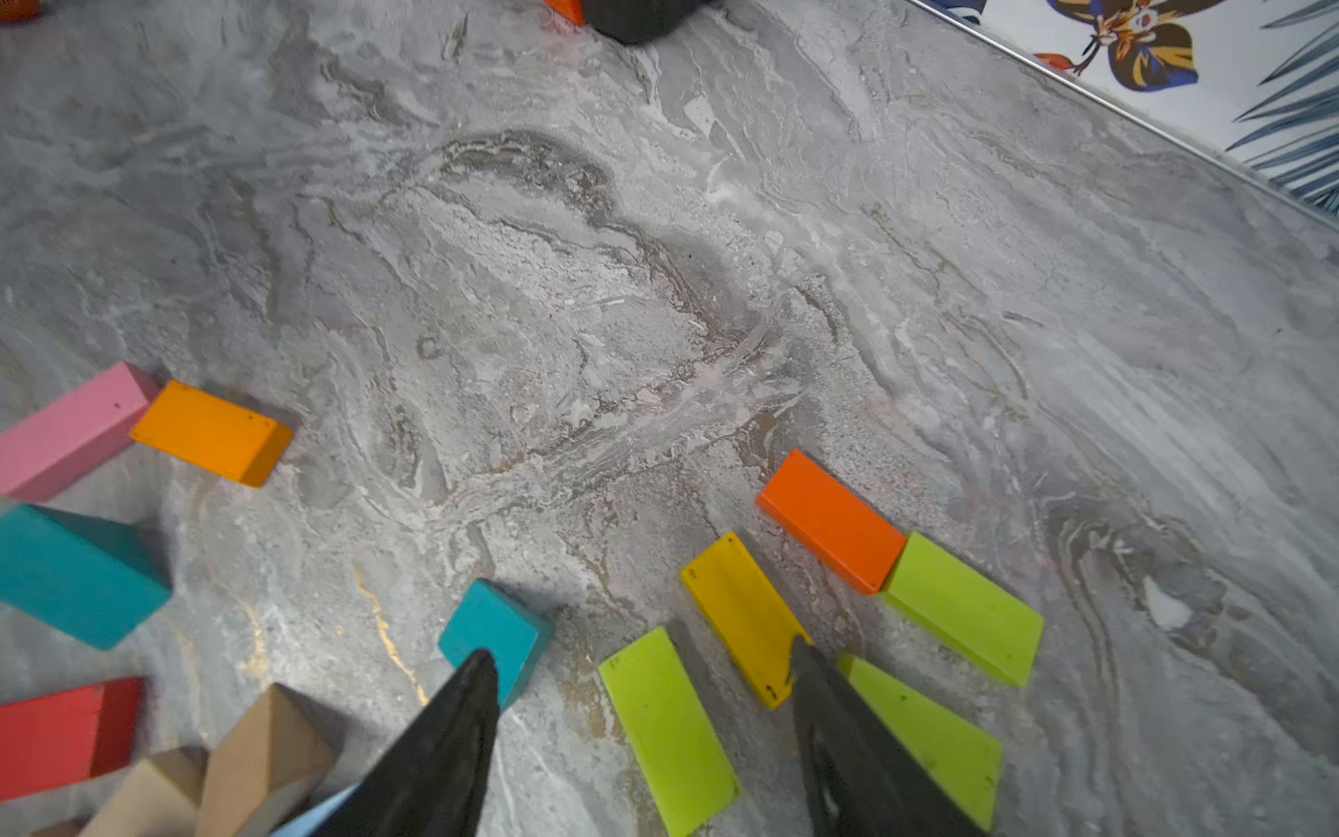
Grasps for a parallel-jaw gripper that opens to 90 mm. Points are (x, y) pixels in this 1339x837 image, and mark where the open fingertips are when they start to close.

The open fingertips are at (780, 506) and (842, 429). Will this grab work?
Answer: No

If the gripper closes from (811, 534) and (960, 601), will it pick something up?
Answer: No

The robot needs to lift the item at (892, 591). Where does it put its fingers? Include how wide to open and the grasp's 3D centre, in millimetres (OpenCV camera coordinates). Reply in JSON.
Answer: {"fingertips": [[858, 624], [904, 513]], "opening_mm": 56, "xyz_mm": [107, 67, 215]}

